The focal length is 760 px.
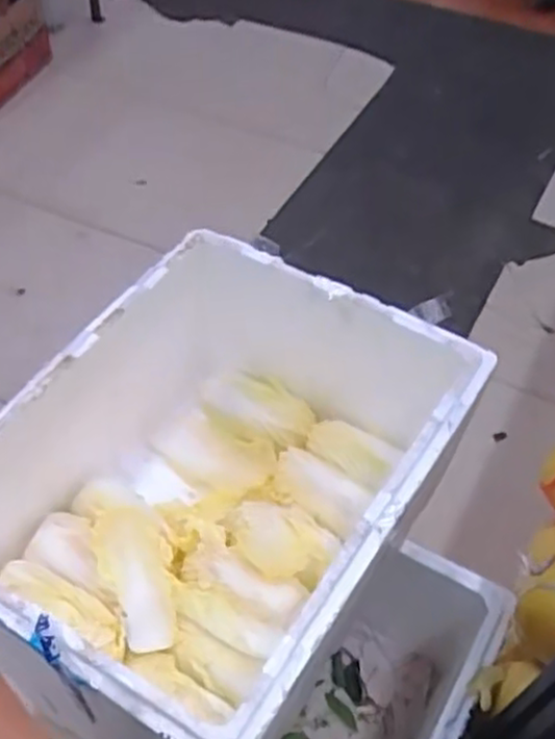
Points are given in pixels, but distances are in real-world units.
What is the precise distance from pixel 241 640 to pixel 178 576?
11.7cm

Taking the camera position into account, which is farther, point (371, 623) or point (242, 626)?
point (371, 623)

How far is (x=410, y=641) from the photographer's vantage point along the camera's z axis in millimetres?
1265

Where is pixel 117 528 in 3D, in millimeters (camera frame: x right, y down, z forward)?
(-198, 196, 913)

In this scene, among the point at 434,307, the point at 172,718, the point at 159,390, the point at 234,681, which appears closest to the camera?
the point at 172,718

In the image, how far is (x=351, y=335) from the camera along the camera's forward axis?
1.060 meters

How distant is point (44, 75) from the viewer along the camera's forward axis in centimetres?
211.7

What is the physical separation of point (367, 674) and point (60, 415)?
0.697 metres

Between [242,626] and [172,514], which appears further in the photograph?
[172,514]

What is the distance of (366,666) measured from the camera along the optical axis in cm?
125.0

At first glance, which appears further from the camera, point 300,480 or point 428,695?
point 428,695

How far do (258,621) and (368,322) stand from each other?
412mm

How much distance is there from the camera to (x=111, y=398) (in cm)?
103.1

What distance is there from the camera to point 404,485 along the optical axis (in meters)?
0.820

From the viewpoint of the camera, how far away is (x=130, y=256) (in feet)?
6.243

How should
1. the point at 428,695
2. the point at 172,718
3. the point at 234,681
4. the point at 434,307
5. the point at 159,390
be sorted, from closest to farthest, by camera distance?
the point at 172,718 < the point at 234,681 < the point at 434,307 < the point at 159,390 < the point at 428,695

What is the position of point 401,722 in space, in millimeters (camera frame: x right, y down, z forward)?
(202, 578, 1212)

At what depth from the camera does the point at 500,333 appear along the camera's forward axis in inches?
75.88

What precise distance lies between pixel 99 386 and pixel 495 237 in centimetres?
143.9

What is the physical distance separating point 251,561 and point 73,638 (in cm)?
30.1

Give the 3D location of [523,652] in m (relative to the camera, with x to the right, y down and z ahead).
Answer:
(0.364, 0.422, 1.131)

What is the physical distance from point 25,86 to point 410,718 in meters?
1.830

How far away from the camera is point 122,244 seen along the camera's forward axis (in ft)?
6.322
